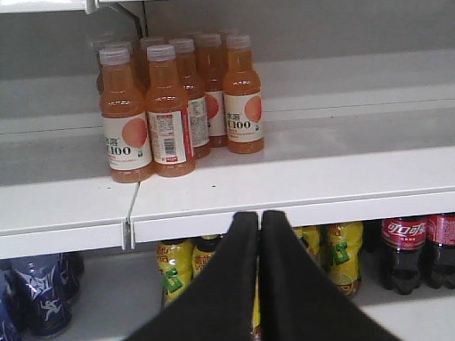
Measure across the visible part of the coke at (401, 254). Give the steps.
Actual span ≈ 6.3 cm
Opposite edges: (384, 254), (419, 255)
Apparent span = √((419 - 384)² + (255 - 254)²) = 35 px
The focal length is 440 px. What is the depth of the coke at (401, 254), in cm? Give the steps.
Depth = focal length × actual span / apparent span = 440 × 6.3 / 35 = 79.2 cm
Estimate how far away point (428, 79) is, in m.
0.929
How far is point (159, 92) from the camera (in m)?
0.647
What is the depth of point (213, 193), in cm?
63.1
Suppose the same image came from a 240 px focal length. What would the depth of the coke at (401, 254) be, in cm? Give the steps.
Depth = focal length × actual span / apparent span = 240 × 6.3 / 35 = 43.2 cm
